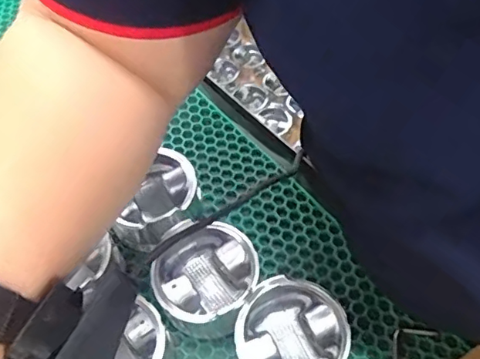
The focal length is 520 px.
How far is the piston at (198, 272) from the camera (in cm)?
40.2
